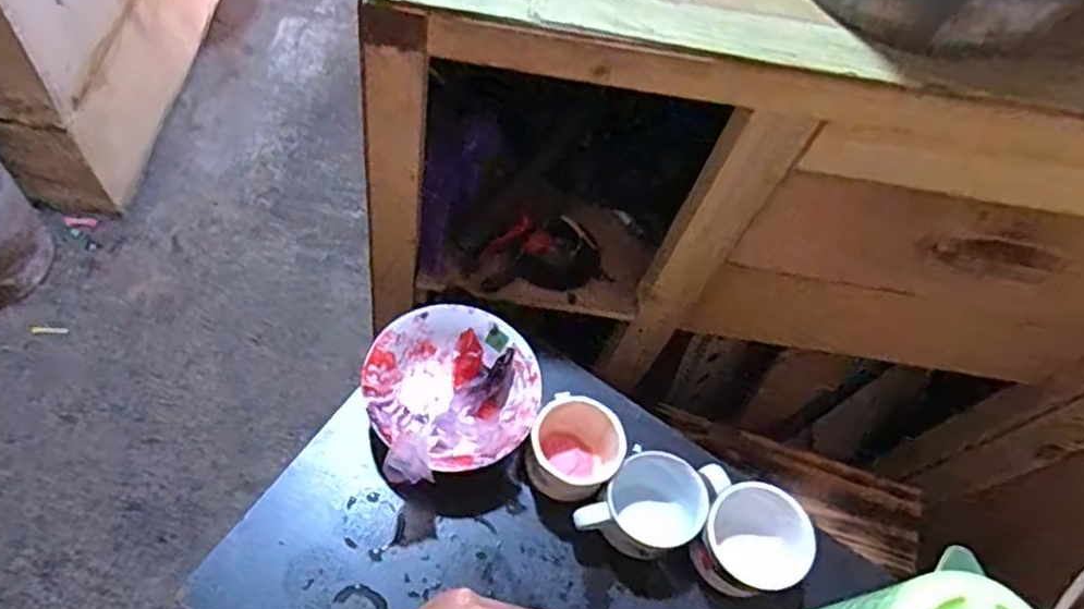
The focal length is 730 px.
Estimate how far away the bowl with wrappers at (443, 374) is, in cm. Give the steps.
Opposite edges: (359, 390), (542, 390)
Actual size ≈ 16.3 cm
Apparent size = 542 - 359 = 183 px
Distance = focal length × actual size / apparent size = 730 × 16.3 / 183 = 65.0 cm
